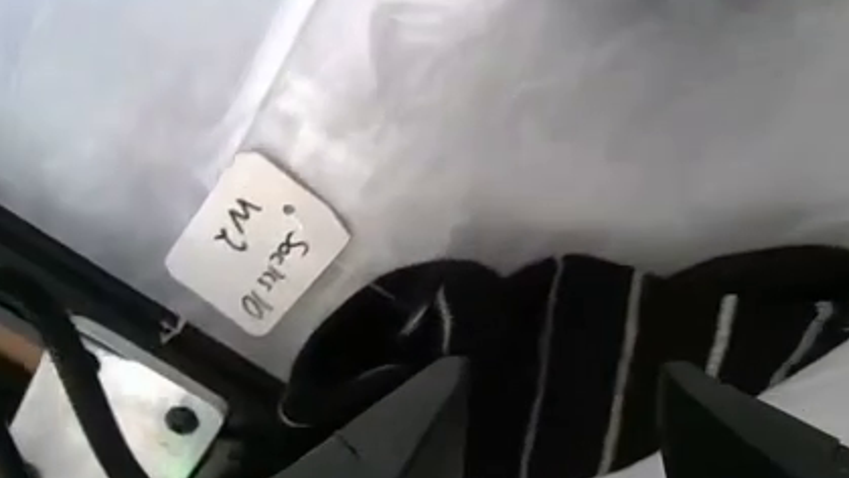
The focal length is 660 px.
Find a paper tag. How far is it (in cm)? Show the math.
Position in the image: (254, 242)
Opposite edges: (203, 205), (310, 285)
Apparent size = sqrt((310 - 203)**2 + (285 - 205)**2) = 134 px
Actual size ~ 3.5 cm
Distance = focal length * actual size / apparent size = 660 * 3.5 / 134 = 17.2 cm
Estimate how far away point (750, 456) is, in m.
0.072
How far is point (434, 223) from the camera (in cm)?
16.8
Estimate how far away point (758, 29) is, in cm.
14.0
